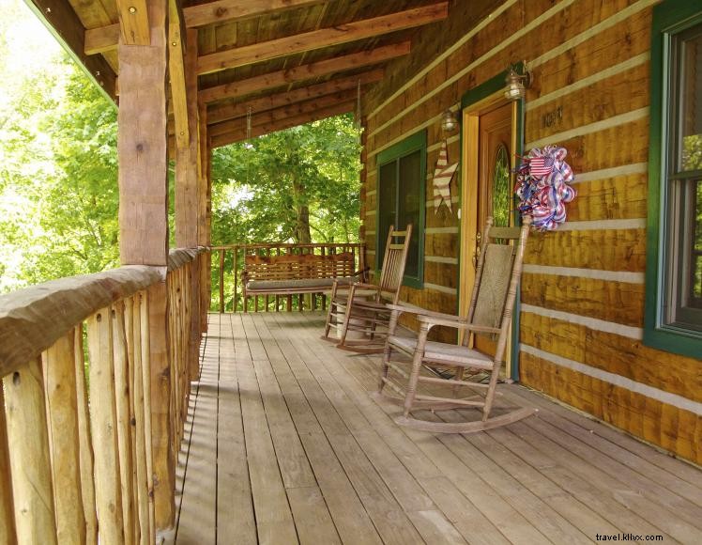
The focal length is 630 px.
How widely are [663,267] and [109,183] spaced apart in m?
10.2

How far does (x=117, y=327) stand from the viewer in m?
1.50

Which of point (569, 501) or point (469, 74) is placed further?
point (469, 74)

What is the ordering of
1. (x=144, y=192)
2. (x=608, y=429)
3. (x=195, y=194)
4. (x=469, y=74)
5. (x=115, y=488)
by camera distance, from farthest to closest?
(x=469, y=74) → (x=195, y=194) → (x=608, y=429) → (x=144, y=192) → (x=115, y=488)

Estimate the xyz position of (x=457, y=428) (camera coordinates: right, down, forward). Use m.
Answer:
(0.54, 0.78, 3.16)

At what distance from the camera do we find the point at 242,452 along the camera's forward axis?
2.89m

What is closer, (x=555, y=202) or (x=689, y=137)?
(x=689, y=137)

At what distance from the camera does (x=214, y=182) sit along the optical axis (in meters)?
12.0

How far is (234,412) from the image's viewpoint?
11.8 ft

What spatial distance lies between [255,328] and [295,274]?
1.80 m

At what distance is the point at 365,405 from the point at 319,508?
4.81ft

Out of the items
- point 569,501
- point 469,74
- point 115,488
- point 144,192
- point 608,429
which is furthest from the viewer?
point 469,74

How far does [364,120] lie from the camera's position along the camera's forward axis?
29.5 feet

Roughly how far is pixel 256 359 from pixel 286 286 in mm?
2770

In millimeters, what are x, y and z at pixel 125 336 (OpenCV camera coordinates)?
(-560, 159, 1554)

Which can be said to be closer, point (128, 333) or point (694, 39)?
point (128, 333)

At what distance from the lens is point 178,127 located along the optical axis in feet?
13.0

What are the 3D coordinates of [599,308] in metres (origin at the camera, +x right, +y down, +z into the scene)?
(1.32, 0.19, 3.34)

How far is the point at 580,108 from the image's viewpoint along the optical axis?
138 inches

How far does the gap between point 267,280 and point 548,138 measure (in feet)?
17.9

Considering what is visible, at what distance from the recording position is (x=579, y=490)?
2.45 m

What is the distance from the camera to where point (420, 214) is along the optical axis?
6336 mm

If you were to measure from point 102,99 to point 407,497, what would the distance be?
33.2 feet
